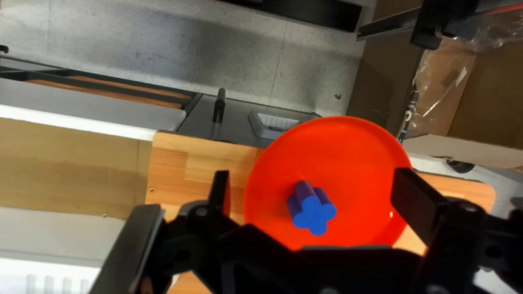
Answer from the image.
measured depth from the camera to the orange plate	32.1 cm
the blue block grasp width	5.0 cm
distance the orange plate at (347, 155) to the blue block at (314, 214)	7.6 cm
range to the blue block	29.0 cm
